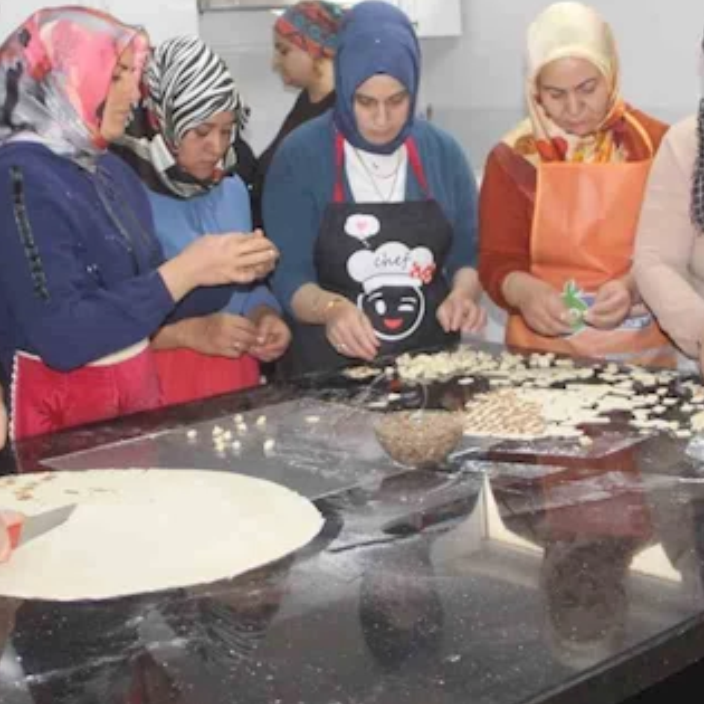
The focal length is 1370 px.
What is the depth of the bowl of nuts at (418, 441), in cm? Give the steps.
Edges: (375, 434), (463, 429)
Real size ≈ 11.9 cm
Apparent size = √((463 - 375)² + (434 - 429)²) = 88 px
Distance from the camera = focal length · real size / apparent size = 1370 · 11.9 / 88 = 185.3 cm
